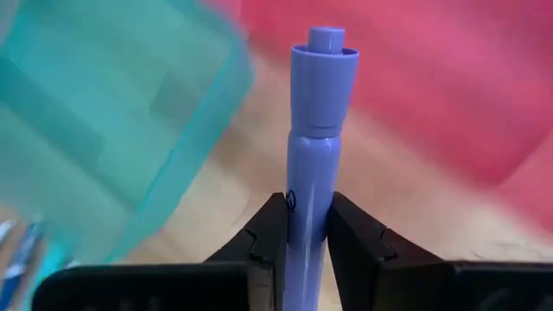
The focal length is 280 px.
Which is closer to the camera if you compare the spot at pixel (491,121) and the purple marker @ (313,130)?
the purple marker @ (313,130)
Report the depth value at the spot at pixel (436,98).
7.8 in
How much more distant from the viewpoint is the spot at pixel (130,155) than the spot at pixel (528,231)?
2.2 in
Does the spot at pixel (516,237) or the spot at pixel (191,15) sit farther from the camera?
the spot at pixel (191,15)
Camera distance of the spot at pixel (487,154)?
7.6 in
